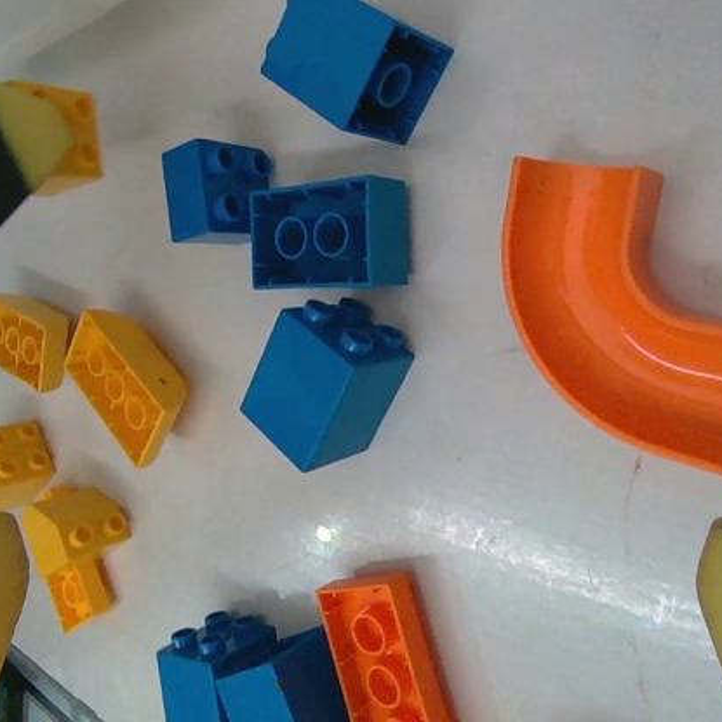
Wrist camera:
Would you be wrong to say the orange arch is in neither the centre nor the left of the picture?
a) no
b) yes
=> a
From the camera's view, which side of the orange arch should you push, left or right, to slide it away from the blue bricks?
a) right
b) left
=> b
